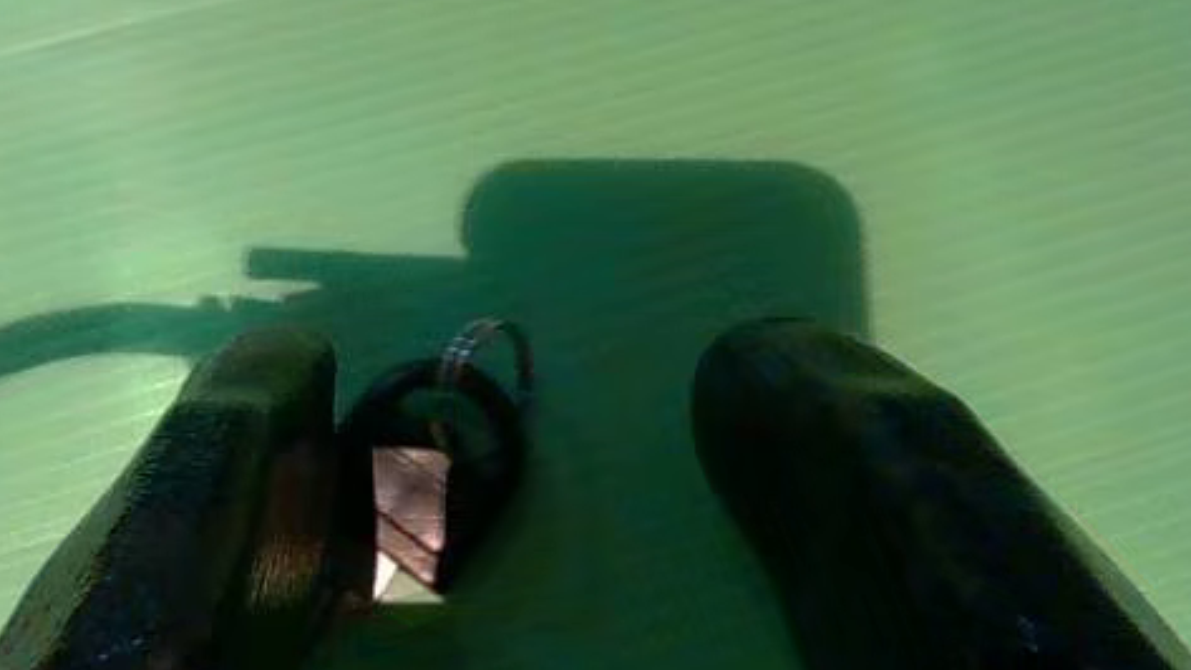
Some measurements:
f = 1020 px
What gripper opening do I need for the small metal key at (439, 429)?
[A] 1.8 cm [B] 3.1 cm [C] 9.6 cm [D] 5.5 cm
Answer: A
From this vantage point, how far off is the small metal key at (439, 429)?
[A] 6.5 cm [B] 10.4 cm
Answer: B
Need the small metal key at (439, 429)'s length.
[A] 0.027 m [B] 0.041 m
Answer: A
